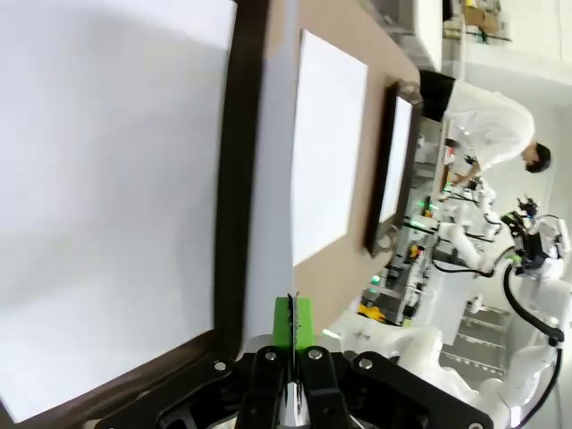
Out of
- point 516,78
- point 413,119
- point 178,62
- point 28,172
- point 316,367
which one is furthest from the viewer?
point 516,78

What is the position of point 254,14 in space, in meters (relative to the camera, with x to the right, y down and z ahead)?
(-0.024, -0.163, 0.225)

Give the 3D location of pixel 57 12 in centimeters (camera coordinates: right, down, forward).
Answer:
(-12.3, -11.1, 11.8)

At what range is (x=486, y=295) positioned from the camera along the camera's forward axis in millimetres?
4423

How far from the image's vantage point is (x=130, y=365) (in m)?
0.225

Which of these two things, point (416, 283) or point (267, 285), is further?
point (416, 283)

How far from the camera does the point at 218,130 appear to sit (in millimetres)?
251

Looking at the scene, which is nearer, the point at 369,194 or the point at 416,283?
the point at 369,194

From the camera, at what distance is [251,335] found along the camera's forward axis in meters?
0.319

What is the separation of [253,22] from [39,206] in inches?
8.08

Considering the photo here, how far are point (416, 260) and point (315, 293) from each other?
220.0cm

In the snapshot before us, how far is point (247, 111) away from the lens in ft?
0.818

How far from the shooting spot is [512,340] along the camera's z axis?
4.097 meters

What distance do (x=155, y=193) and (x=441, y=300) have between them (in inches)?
98.08

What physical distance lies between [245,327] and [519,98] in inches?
197.71

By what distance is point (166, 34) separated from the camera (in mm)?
184

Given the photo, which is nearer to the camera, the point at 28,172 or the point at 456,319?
the point at 28,172

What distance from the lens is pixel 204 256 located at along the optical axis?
0.275 metres

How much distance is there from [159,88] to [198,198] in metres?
0.094

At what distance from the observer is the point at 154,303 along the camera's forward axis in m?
0.237

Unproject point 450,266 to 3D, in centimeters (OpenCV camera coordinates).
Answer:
(129.4, 38.5, 226.2)

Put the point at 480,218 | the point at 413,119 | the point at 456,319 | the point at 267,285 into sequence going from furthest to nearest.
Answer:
the point at 480,218 > the point at 456,319 > the point at 413,119 > the point at 267,285

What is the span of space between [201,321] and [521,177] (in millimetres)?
5475
